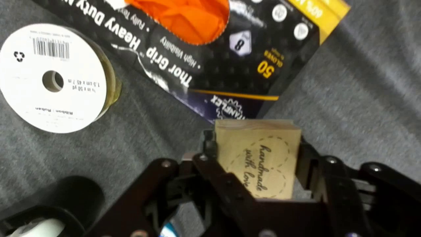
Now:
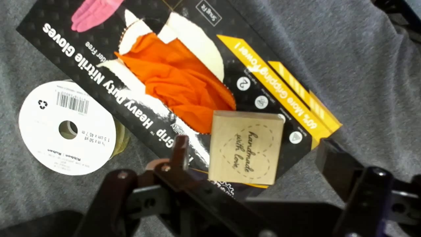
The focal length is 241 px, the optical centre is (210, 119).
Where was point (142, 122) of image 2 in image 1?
[129, 43]
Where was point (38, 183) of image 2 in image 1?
[34, 152]
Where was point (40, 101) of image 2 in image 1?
[16, 53]
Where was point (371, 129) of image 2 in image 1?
[380, 27]
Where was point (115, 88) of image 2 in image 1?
[90, 6]
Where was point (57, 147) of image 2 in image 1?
[44, 103]
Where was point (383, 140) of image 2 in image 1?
[395, 38]
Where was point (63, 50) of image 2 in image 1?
out of view
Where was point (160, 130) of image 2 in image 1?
[150, 50]
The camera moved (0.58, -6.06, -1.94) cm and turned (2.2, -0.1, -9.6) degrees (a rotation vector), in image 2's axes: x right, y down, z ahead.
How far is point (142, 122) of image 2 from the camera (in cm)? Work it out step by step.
Same point in image 1: (129, 43)
Lens distortion: small
Corrected for the turn = (129, 43) rotated by (-2.2, 0.1, 9.6) degrees = (143, 41)
Parallax in y = 41 − 122 = -81 px
Pixels from centre = 41 − 119 = -78 px
Depth = (focal length × move down − pixels from centre × move ahead) ÷ parallax = (241 × (-6.06) − (-78) × (-1.94)) ÷ (-81) = (-1460.46 − 151.32) ÷ (-81) = -1611.78 ÷ (-81) = 19.9 cm
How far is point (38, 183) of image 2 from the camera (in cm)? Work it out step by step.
Same point in image 1: (34, 152)
Lens distortion: small
Corrected for the turn = (34, 152) rotated by (-2.2, 0.1, 9.6) degrees = (30, 131)
Parallax in y = 131 − 183 = -52 px
Pixels from centre = 131 − 119 = 12 px
Depth = (focal length × move down − pixels from centre × move ahead) ÷ parallax = (241 × (-6.06) − 12 × (-1.94)) ÷ (-52) = (-1460.46 − (-23.28)) ÷ (-52) = -1437.18 ÷ (-52) = 27.6 cm
